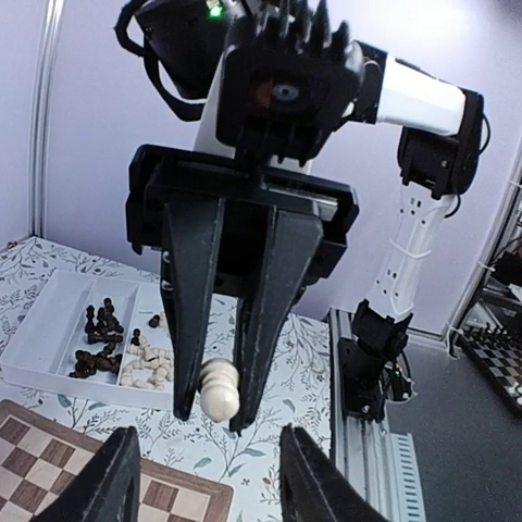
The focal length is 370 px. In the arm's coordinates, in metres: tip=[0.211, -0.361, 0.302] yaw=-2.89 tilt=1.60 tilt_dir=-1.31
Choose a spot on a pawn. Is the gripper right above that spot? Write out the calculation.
Pawn: pixel (221, 389)
Where the gripper would land: below the image
Error right in the image ≈ 0.003 m
Error up in the image ≈ 0.018 m
Image right, in the arm's axes = (cos(yaw), sin(yaw)) = (cos(-2.89), sin(-2.89)) = (-0.969, -0.249)
Image up, in the arm's axes = (-sin(yaw), cos(yaw)) = (0.249, -0.969)
Move = error right · image right + error up · image up = 0.003 · (-0.969, -0.249) + 0.018 · (0.249, -0.969) = (0.002, -0.018) m
Goal = tip + move = (0.211, -0.361) + (0.002, -0.018) = (0.213, -0.379) m
Distance to move = √(0.002² + (-0.018)²) = 0.018 m
Lined up (within 0.02 m)? 0.018 < 0.02, so yes
